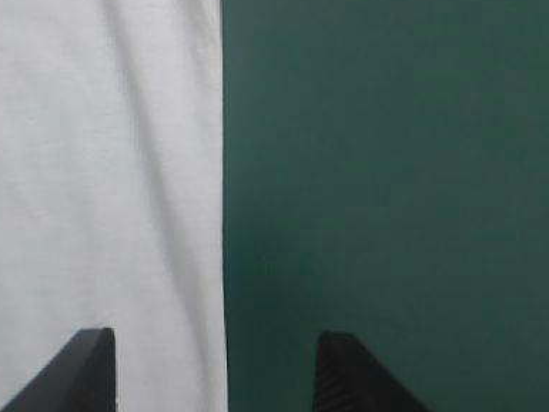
camera-to-pixel (x=285, y=57) distance = 30.3 cm
pixel (x=294, y=364) to pixel (x=66, y=167) straight line = 12.6 cm
pixel (x=337, y=305) depth estimate = 29.7 cm
measured depth of pixel (x=12, y=67) = 29.3 cm
